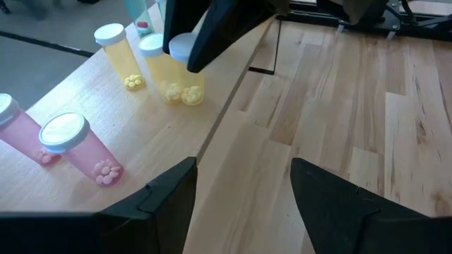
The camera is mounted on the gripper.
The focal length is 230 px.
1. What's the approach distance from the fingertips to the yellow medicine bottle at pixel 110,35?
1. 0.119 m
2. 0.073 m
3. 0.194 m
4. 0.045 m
1
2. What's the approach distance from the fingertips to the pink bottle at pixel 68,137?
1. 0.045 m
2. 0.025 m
2
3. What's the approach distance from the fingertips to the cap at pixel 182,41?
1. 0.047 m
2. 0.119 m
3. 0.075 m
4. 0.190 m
3
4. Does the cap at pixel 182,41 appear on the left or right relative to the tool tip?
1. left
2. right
1
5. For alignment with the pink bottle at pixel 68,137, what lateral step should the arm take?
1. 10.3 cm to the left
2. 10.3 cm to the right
1
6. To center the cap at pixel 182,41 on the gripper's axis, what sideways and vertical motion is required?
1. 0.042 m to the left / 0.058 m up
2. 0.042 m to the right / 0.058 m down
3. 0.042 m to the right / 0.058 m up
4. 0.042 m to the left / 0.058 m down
1
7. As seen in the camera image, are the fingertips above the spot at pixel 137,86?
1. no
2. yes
1
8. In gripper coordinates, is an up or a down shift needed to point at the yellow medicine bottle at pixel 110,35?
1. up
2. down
1
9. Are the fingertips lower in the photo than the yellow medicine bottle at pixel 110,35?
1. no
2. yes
2
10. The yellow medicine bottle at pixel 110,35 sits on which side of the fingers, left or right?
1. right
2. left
2
